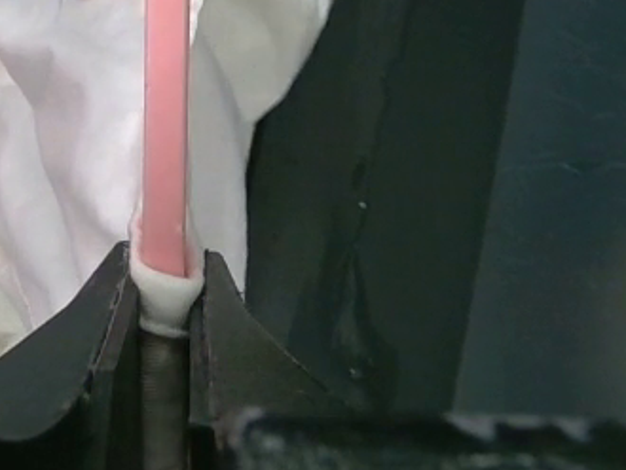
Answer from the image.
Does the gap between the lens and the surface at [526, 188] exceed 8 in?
Yes
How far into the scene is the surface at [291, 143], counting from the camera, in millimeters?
The surface at [291, 143] sits about 404 mm away.
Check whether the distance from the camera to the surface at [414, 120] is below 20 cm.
No
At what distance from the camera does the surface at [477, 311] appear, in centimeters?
That's 42.5 cm.
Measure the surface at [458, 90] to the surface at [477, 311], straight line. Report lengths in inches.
The distance is about 4.8 in.
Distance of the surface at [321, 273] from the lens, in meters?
0.406 m or so.
